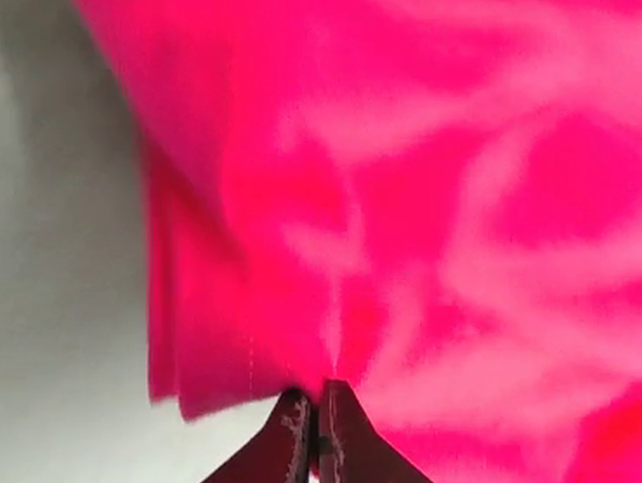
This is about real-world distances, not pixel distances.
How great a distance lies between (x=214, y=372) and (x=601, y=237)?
13.8cm

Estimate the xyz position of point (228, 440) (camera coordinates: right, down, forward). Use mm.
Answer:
(-27, 58, 195)

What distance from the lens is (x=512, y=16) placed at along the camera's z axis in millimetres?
216

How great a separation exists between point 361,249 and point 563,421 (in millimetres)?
106

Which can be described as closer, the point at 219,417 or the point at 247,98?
the point at 247,98

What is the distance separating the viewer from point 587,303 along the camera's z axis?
229mm

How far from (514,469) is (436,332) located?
0.211 ft

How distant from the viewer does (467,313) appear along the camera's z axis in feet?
0.69

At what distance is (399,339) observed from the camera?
200 millimetres

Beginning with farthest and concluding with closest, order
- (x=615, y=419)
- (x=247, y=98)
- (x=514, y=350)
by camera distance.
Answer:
(x=615, y=419) → (x=514, y=350) → (x=247, y=98)

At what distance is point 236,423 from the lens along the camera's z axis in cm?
19.6

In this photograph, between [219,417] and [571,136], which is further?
[571,136]

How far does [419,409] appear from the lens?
8.16 inches

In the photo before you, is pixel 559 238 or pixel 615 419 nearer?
pixel 559 238

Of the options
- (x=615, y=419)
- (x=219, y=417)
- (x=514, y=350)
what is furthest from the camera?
(x=615, y=419)

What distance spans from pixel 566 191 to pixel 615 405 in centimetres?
8.4

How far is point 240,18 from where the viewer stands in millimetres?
171

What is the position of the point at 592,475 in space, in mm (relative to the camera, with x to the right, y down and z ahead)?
(99, 85, 238)

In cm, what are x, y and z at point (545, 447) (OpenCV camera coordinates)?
(8.0, 7.3, 23.4)

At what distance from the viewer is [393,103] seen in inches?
7.71

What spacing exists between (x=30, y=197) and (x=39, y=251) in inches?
0.51

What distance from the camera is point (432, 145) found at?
0.20 m

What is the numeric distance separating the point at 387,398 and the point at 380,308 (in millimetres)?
28
